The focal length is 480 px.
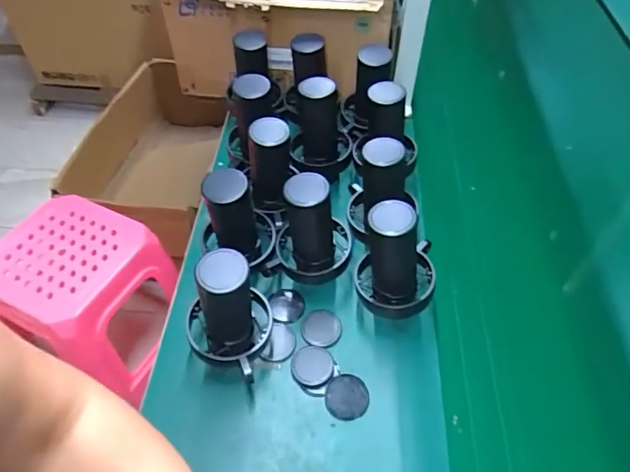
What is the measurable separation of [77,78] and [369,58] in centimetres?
175.3

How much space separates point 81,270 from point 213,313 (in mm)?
581

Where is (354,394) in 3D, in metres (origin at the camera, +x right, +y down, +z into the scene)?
(0.046, 0.184, 0.564)

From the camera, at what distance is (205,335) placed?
0.575 m

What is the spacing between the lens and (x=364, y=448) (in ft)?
1.751

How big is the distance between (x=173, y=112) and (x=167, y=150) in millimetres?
138

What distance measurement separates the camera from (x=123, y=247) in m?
1.047

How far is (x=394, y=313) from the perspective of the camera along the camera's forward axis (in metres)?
0.587

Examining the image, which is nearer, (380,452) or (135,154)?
(380,452)

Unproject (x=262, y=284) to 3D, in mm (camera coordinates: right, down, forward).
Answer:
(-71, 65, 652)

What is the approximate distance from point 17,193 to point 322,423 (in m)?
1.855

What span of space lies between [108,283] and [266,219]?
1.712 ft

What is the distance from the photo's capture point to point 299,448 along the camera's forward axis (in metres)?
0.533

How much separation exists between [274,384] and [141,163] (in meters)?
1.429

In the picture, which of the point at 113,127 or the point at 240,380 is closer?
the point at 240,380

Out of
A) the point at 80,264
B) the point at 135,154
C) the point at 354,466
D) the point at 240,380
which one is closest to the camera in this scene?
the point at 354,466

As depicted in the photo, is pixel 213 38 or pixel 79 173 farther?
pixel 79 173

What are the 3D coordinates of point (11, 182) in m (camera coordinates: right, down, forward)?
(-1.212, -0.214, 1.917)

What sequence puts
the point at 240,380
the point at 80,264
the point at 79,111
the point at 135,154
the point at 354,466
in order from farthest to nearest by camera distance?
the point at 79,111 → the point at 135,154 → the point at 80,264 → the point at 240,380 → the point at 354,466

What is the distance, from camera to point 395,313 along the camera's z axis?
58.7cm

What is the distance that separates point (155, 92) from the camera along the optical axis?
1.709 meters

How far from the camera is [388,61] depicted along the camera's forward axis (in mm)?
729

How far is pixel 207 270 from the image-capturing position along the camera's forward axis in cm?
48.0
